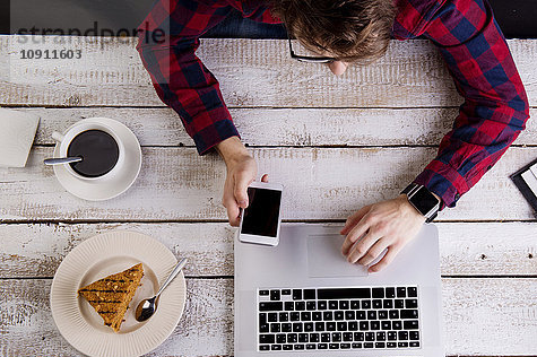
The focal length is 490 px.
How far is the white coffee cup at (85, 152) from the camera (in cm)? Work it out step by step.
Opposite edges: (44, 160), (119, 160)
Actual size across the view ≈ 14.3 cm
Size in the image = 119 - 44 = 75 px
Depth = focal length × actual size / size in the image = 490 × 14.3 / 75 = 93.4 cm
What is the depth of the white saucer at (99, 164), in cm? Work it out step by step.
Opposite edges: (44, 160), (142, 160)
Actual size across the view ≈ 19.4 cm
Size in the image = 142 - 44 = 98 px
Depth = focal length × actual size / size in the image = 490 × 19.4 / 98 = 97.0 cm
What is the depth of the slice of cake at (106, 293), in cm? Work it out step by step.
Opposite edges: (79, 297), (143, 267)
Actual size across the view ≈ 13.2 cm
Size in the image = √((143 - 79)² + (297 - 267)²) = 71 px
Depth = focal length × actual size / size in the image = 490 × 13.2 / 71 = 91.1 cm
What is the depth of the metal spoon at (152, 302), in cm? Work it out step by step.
Opposite edges: (182, 258), (140, 322)
Actual size across the view ≈ 14.6 cm
Size in the image = √((182 - 140)² + (322 - 258)²) = 77 px
Depth = focal length × actual size / size in the image = 490 × 14.6 / 77 = 92.9 cm
